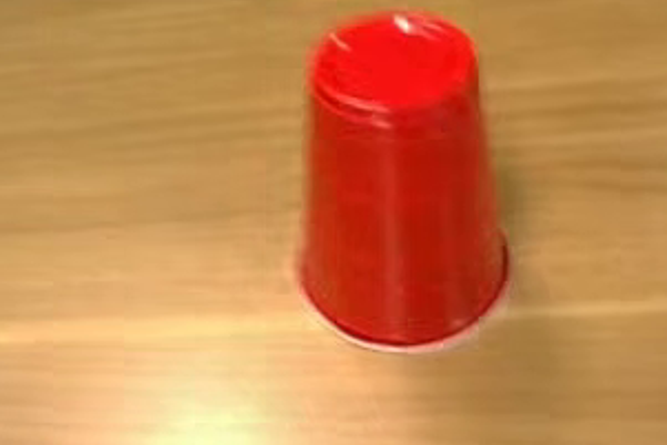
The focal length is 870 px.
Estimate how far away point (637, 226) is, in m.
0.395
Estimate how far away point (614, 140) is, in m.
0.442
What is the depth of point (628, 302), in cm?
36.3
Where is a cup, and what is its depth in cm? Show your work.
Position in the image: (404, 253)
Edges: (404, 14), (404, 348)
Size in pixels = 348 − 14 = 334 px
Physical size ≈ 13.5 cm
Distance from the camera = focal length × physical size ÷ size in pixels = 870 × 13.5 ÷ 334 = 35.2 cm
